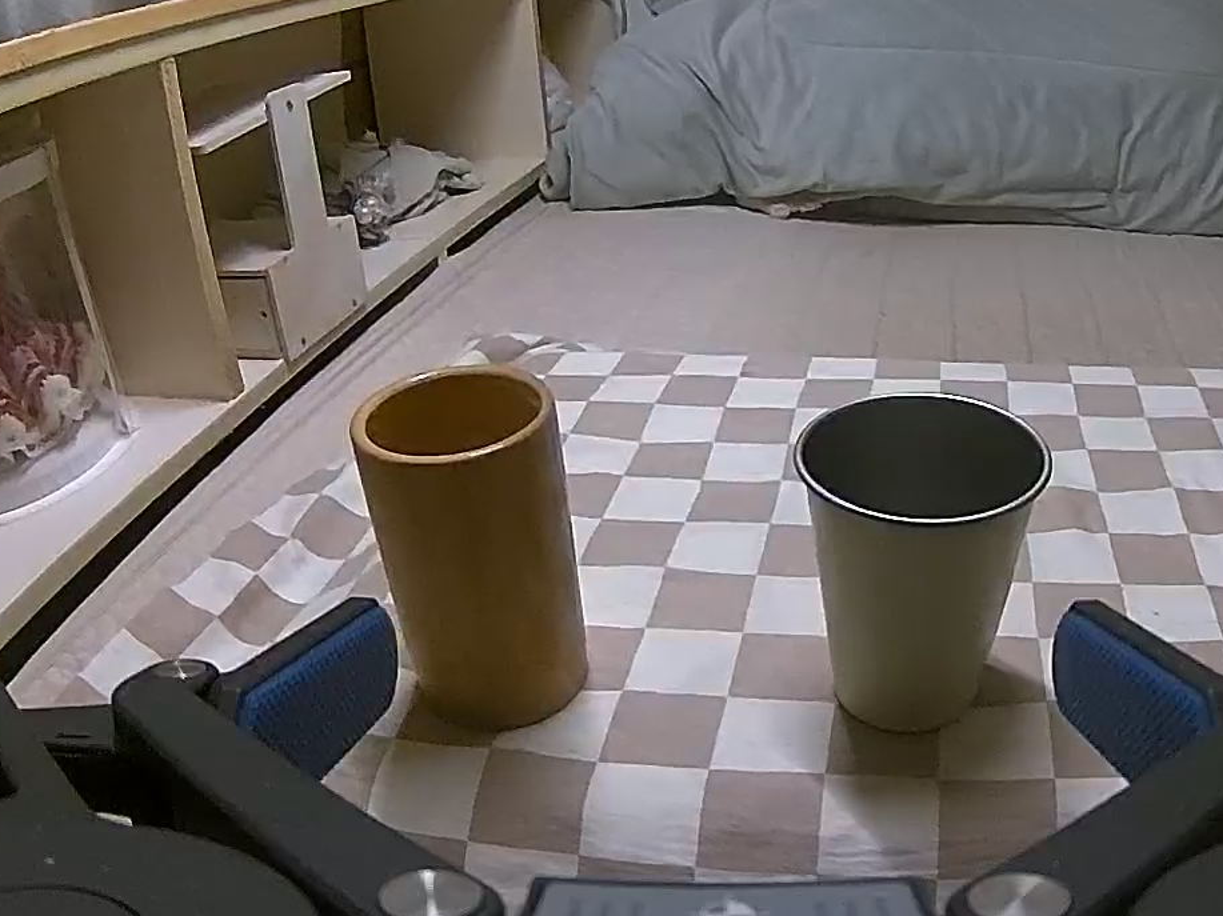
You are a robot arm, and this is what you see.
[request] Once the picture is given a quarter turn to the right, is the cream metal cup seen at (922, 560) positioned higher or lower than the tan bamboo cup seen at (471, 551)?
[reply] lower
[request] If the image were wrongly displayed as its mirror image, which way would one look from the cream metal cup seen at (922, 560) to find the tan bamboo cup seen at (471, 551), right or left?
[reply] right
